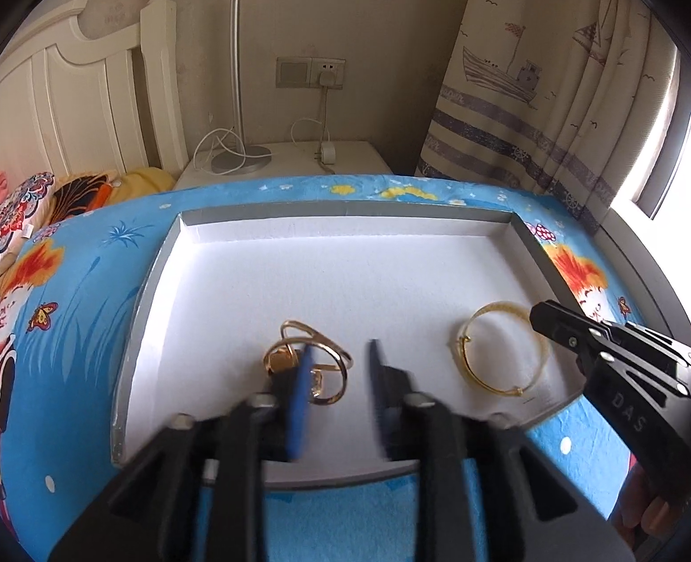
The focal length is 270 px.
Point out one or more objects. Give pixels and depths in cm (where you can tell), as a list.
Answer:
- looped gold bangle (317, 342)
- shallow white tray (137, 328): 11.3 cm

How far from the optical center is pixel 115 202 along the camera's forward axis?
0.448 meters

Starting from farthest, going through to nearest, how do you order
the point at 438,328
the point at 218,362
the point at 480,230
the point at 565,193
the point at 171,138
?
the point at 171,138 > the point at 565,193 > the point at 480,230 > the point at 438,328 > the point at 218,362

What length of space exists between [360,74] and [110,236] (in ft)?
2.257

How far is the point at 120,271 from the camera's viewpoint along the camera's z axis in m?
0.159

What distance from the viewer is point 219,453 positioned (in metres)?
0.051

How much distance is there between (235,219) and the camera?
7.09 inches

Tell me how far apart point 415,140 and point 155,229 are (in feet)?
2.560

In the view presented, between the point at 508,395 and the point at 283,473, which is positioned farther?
the point at 508,395

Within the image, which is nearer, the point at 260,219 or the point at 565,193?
the point at 260,219

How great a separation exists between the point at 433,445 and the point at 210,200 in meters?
0.248

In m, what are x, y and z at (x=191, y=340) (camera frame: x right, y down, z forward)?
(-0.089, 0.035, 0.138)

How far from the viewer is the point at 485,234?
23.0 centimetres

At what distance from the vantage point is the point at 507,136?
42.0 cm

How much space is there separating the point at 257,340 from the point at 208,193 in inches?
6.53

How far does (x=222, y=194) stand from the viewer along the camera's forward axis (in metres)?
0.230

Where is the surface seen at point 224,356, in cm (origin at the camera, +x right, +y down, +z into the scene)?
(-6.6, 4.1, 13.6)

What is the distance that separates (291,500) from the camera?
9.4cm
